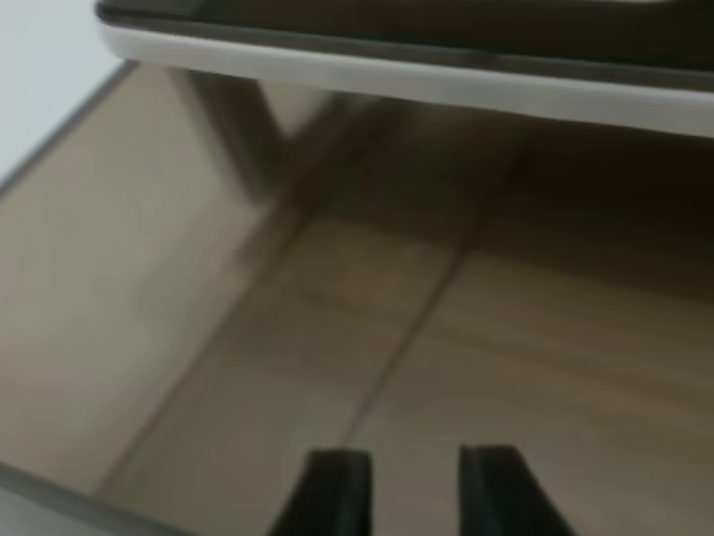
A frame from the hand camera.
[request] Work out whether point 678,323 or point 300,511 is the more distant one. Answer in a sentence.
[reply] Point 678,323 is the more distant one.
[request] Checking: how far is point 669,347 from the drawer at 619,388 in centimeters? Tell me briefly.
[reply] Just about 2.0cm.
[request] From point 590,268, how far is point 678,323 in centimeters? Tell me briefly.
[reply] Roughly 3.7cm in a straight line.
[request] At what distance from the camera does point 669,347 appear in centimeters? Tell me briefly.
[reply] Roughly 32.5cm from the viewpoint.
